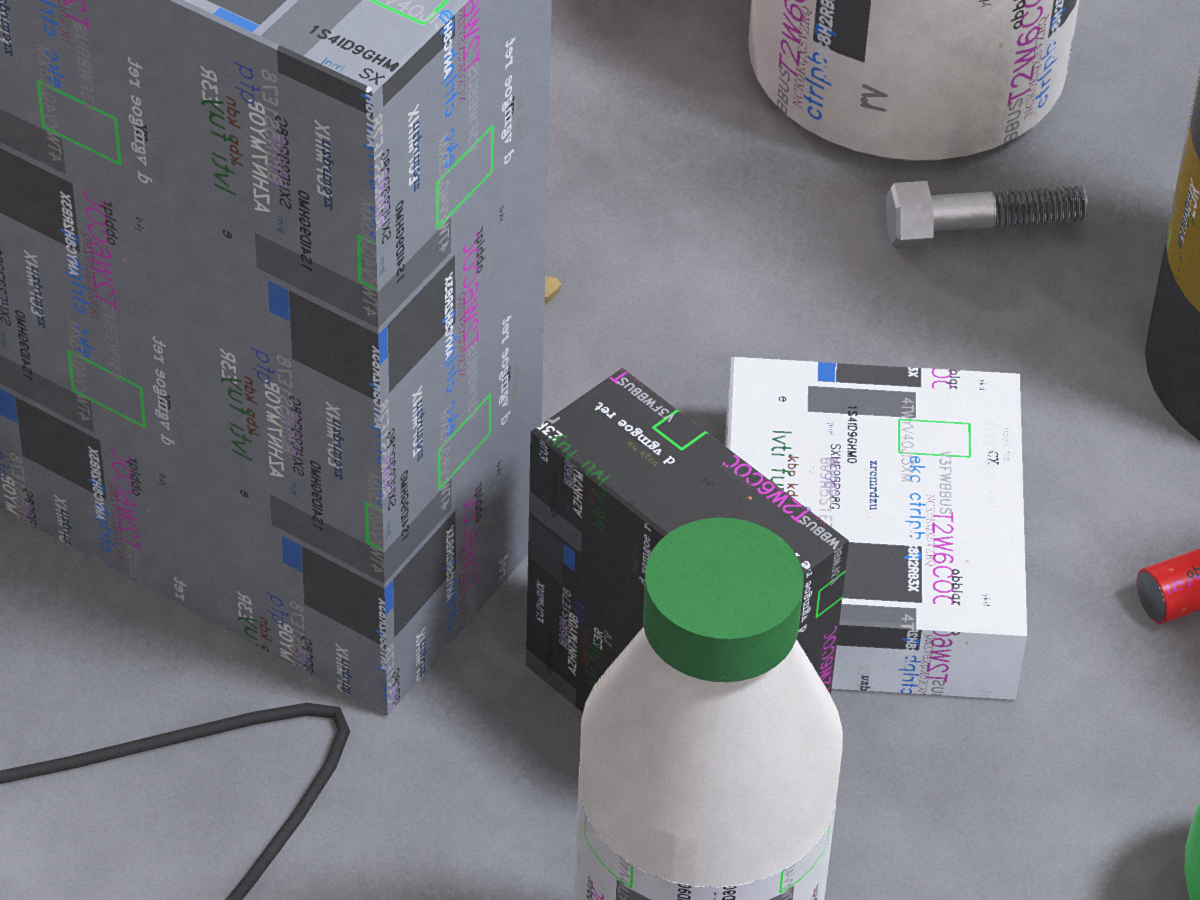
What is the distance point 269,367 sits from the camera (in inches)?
31.98

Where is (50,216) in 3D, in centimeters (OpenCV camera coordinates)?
(-12.1, -5.2, 82.3)

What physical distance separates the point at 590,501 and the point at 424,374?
47 millimetres

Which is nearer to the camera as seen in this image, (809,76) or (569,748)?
(569,748)

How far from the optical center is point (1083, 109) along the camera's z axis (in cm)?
102.7

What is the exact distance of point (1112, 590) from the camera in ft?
2.99

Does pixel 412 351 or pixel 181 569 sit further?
pixel 181 569

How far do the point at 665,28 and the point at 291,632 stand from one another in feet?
0.82

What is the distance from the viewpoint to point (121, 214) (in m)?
0.81

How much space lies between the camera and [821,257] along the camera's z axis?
0.99m

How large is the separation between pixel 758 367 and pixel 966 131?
11.5 centimetres

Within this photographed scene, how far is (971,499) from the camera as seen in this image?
35.26 inches

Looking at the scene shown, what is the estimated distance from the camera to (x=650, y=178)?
39.54 inches

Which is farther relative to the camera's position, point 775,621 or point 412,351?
point 412,351

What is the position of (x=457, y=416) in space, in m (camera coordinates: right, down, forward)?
(-0.032, -0.008, 0.837)

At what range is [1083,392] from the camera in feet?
3.13

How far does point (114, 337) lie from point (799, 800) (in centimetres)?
20.9
